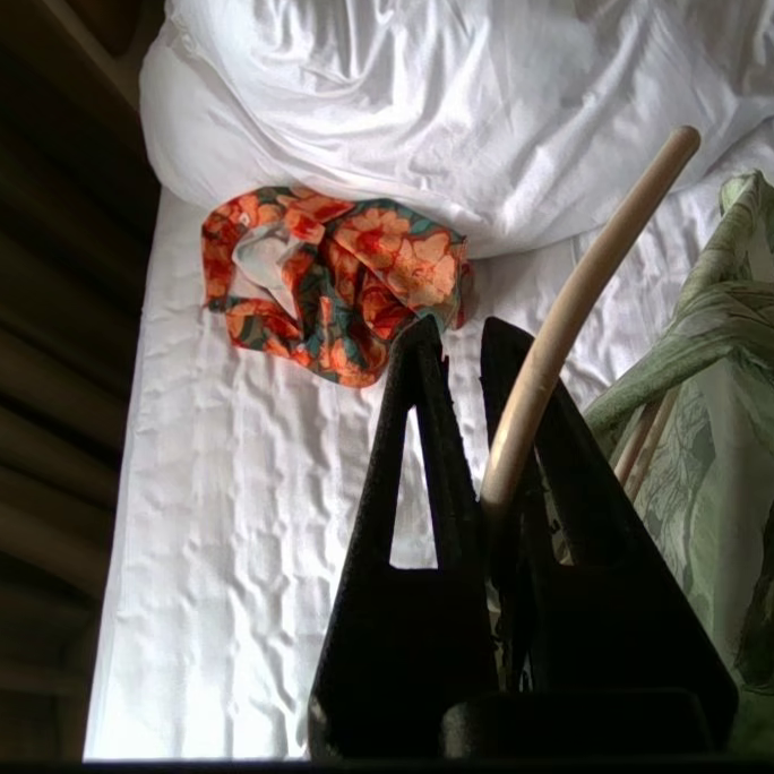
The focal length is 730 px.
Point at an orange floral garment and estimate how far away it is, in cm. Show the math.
Pixel: (375, 272)
Edges: (319, 373), (344, 201)
Apparent size = √((344 - 319)² + (373 - 201)²) = 174 px
Actual size ≈ 22.6 cm
Distance from the camera = focal length × actual size / apparent size = 730 × 22.6 / 174 = 94.8 cm
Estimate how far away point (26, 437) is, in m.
1.57
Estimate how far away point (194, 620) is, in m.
0.87
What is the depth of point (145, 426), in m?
1.06
